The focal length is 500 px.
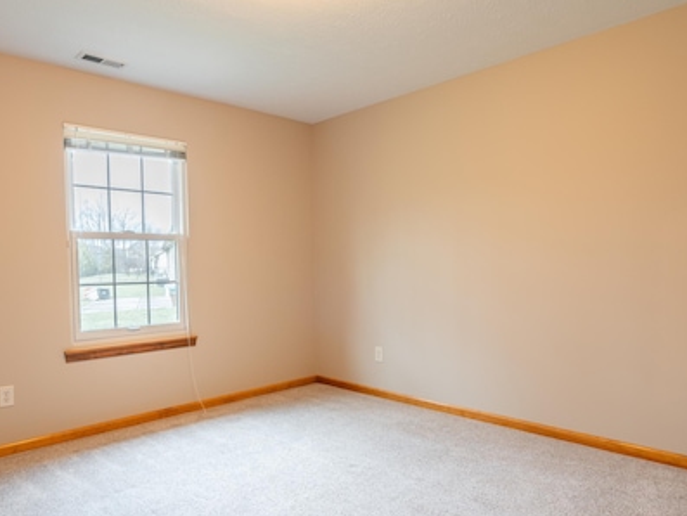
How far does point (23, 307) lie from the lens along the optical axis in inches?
114

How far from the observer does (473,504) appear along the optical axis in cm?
226

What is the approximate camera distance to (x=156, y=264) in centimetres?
358

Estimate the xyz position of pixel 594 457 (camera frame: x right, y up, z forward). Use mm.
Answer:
(1379, -1115, 2835)

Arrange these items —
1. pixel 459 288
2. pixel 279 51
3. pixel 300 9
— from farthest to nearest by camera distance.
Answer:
pixel 459 288, pixel 279 51, pixel 300 9

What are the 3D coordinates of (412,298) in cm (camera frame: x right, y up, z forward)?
(52, -32, 391)

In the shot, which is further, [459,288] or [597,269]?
[459,288]

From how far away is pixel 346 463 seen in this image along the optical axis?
2.73 m

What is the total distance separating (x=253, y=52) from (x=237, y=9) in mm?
513

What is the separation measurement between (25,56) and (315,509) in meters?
3.03

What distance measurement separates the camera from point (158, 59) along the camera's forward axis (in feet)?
10.0

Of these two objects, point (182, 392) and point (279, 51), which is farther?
point (182, 392)

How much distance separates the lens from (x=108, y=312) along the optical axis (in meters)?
3.32

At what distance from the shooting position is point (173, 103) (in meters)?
3.67

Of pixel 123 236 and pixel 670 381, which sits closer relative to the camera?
pixel 670 381

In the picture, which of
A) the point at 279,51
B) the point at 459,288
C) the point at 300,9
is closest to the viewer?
the point at 300,9

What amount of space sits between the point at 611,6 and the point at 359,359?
292 centimetres

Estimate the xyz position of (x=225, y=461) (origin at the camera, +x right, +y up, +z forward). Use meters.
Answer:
(-0.67, -1.15, 2.71)

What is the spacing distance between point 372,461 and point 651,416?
154 centimetres

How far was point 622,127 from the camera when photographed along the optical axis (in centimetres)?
296

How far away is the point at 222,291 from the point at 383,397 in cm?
156

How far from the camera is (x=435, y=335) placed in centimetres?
377

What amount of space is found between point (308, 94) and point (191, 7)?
144cm
